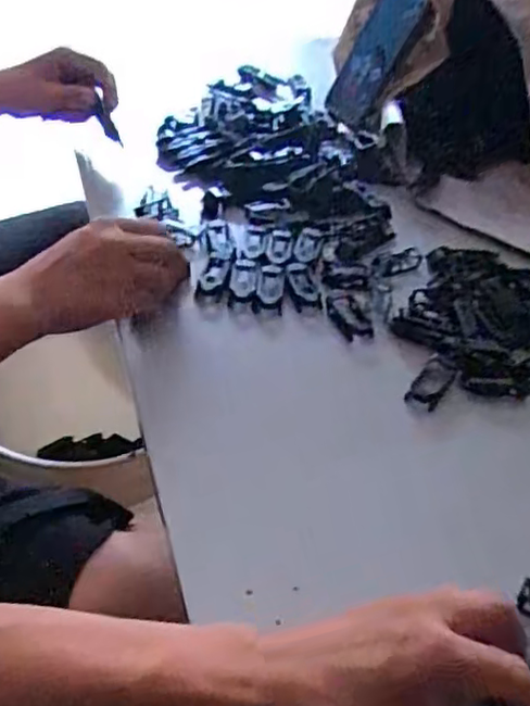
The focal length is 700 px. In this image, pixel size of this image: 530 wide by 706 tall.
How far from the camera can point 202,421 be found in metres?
0.531

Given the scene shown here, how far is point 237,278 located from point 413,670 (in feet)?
1.158

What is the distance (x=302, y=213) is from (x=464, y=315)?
0.181m

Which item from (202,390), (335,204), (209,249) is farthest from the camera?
(335,204)

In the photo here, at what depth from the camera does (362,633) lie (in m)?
0.318

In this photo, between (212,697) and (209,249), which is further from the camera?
(209,249)

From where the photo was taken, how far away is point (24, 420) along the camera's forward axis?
1.017 m

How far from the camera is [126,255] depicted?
1.683 ft

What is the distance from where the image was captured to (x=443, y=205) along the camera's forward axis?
2.317 feet

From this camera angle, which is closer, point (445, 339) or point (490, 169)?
point (445, 339)

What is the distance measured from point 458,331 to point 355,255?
12.2cm

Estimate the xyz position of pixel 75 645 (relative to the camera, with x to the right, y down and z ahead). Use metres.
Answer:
(-0.088, 0.136, 0.310)

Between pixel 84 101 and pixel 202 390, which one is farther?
pixel 84 101

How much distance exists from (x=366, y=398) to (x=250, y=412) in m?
0.086

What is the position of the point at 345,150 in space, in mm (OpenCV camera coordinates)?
(81, -207, 751)

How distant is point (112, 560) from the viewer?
1.595ft

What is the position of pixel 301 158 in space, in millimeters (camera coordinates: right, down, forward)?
(34, -192, 721)

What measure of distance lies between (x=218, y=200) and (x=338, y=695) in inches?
19.10

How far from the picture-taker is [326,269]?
1.987 feet

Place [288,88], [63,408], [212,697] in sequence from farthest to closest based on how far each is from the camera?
[63,408]
[288,88]
[212,697]

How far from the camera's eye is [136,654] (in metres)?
0.312

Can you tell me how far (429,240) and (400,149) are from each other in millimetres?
121

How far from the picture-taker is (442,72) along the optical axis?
738 millimetres
